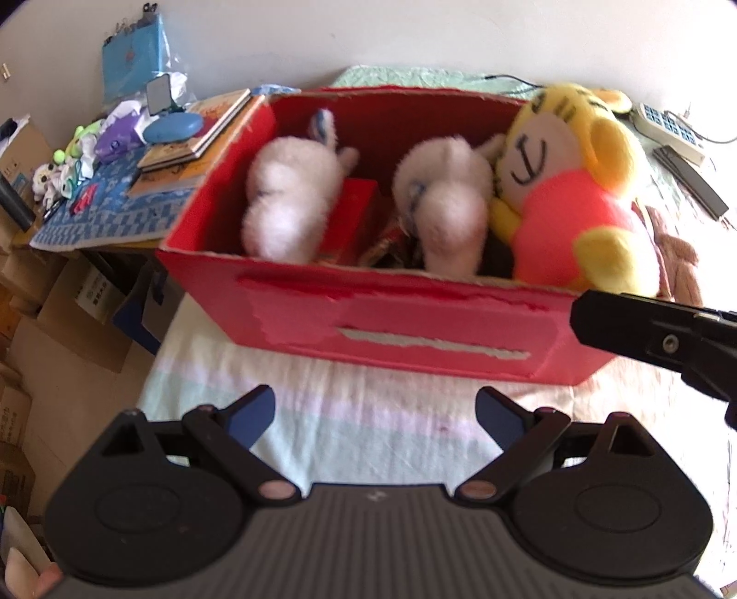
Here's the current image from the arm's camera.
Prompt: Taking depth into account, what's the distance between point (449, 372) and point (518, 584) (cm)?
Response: 21.2 centimeters

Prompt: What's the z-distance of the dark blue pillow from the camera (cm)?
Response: No dark blue pillow in view

